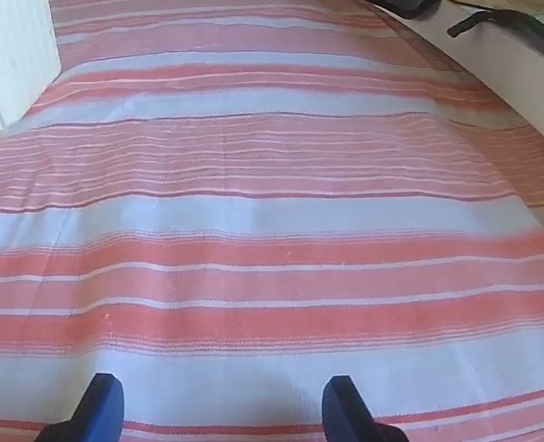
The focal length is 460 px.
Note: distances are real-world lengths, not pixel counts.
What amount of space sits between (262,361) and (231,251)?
0.166 feet

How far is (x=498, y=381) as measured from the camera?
131mm

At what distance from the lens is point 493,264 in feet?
0.570

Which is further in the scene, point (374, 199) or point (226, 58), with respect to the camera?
point (226, 58)

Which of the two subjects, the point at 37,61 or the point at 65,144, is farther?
the point at 37,61

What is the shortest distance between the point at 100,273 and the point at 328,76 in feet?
0.732

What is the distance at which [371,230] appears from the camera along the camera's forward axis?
0.187 metres

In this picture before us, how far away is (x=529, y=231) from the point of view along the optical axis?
191mm

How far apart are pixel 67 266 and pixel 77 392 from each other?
0.059 m

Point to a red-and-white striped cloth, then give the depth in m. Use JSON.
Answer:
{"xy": [266, 194], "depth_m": 0.203}

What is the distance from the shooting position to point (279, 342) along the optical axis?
0.142 meters

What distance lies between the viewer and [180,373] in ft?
0.429

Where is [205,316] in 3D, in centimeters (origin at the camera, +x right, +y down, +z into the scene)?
(-2.2, 3.2, 14.9)

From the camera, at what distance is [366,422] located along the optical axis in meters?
0.090

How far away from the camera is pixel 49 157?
0.744ft

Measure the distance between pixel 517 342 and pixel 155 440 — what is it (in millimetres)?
127

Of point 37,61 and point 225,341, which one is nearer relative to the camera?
point 225,341

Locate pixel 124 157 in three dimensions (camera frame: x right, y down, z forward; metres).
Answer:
(-0.075, -0.034, 0.224)
